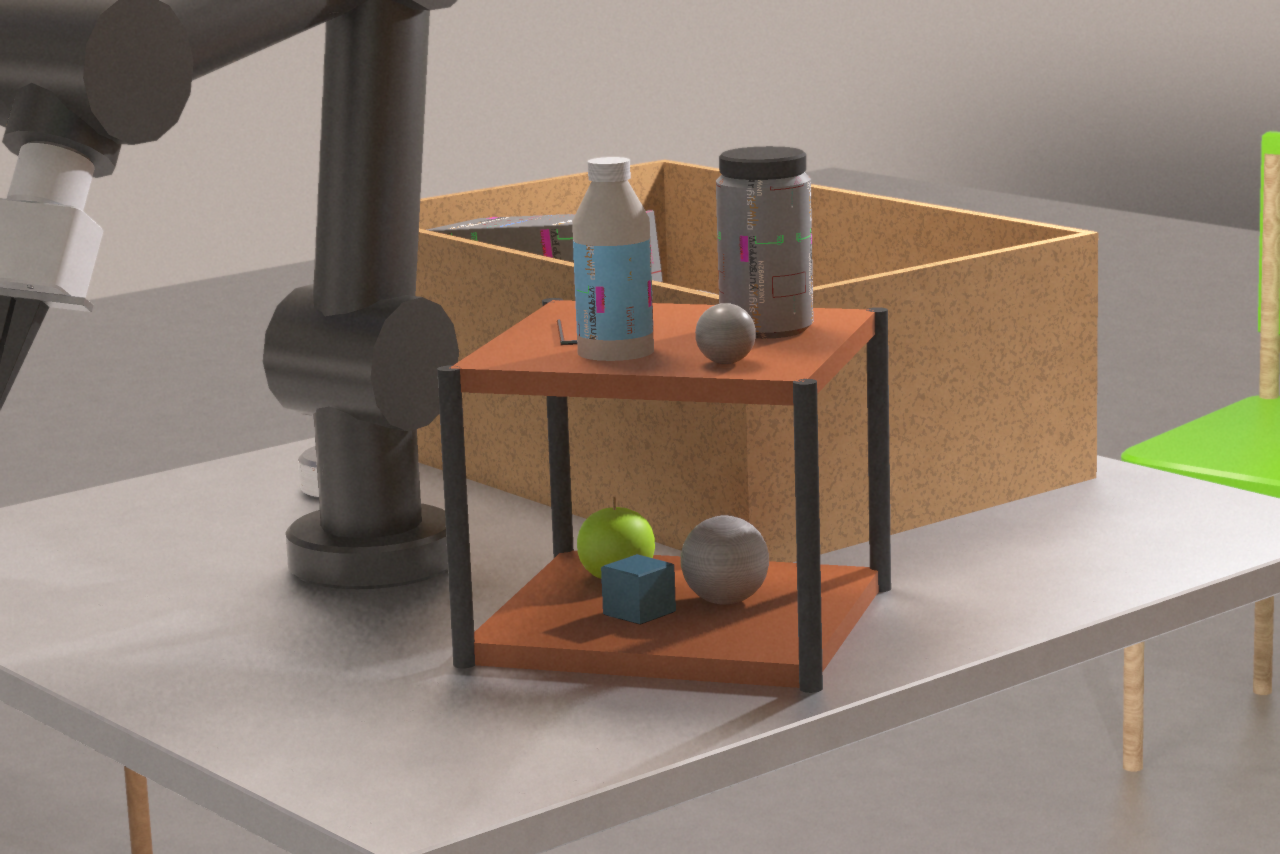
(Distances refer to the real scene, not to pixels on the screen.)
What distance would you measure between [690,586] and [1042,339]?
0.472 metres

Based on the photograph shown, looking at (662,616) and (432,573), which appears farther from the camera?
(432,573)

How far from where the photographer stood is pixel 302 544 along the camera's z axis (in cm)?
226.6

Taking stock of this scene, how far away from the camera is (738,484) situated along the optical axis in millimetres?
2248

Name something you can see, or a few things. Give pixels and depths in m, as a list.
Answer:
- bottle (612,267): 2.001 m
- jar (766,237): 2.044 m

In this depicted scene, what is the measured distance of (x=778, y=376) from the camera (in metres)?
1.955

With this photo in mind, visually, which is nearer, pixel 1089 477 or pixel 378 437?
pixel 378 437

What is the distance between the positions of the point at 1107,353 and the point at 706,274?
371.7 centimetres

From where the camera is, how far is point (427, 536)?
2.267 m

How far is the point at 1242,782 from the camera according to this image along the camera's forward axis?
3.927 m

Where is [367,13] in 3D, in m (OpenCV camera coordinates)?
(-0.212, -0.322, 2.200)

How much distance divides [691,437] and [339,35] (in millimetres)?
426

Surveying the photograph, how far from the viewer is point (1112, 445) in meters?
5.671

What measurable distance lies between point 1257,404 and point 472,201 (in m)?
1.743

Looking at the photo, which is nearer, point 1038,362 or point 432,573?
point 432,573

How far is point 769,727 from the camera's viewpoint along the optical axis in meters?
1.922

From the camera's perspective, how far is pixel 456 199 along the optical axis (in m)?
2.735

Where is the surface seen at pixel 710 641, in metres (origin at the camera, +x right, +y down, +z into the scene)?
(0.051, 0.155, 2.047)
